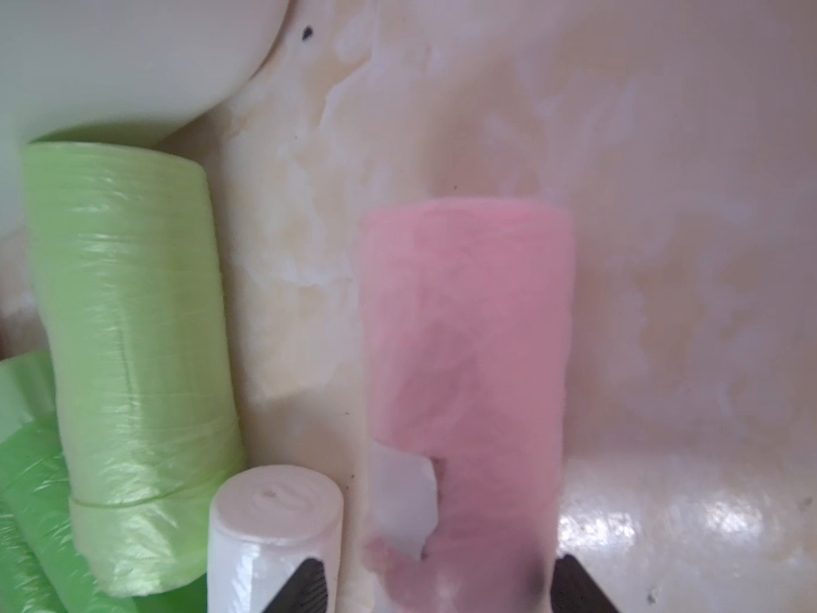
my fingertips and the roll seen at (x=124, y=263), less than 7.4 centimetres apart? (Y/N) N.
